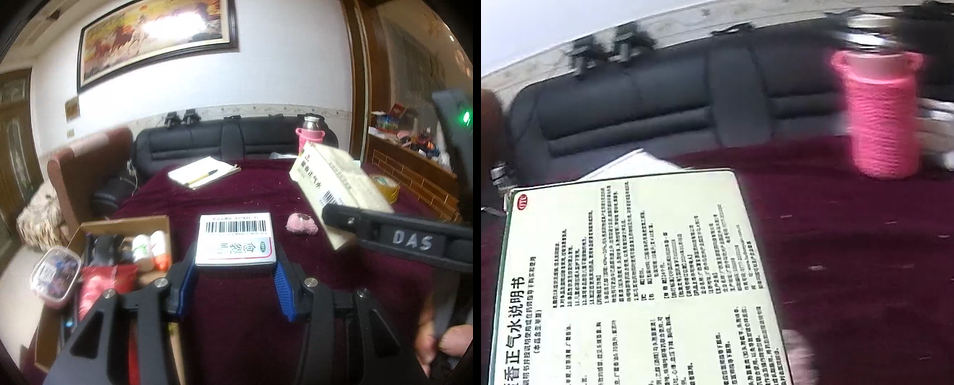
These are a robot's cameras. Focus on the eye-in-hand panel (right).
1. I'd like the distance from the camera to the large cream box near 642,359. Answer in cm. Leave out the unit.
9.0
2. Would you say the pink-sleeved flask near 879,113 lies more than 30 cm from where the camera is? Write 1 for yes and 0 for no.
1
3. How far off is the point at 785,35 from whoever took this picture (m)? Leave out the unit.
1.416
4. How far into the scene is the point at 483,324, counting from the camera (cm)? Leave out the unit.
38.2
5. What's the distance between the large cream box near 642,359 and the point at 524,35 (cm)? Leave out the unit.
190.6
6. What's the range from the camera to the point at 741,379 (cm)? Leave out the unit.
8.8
